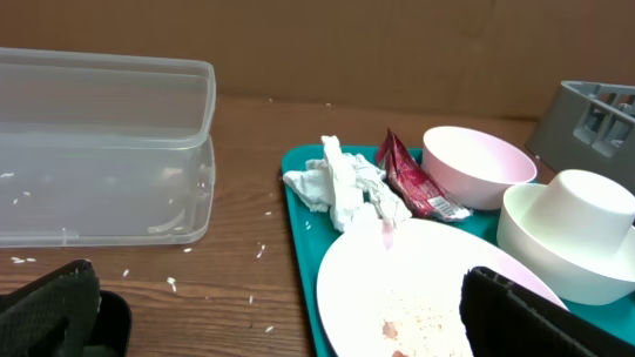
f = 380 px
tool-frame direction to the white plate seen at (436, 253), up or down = down
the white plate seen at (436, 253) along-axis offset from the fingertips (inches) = 7.0
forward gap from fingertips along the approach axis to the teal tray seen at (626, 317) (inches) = 5.7
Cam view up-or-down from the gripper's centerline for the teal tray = down
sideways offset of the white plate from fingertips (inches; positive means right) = 5.2
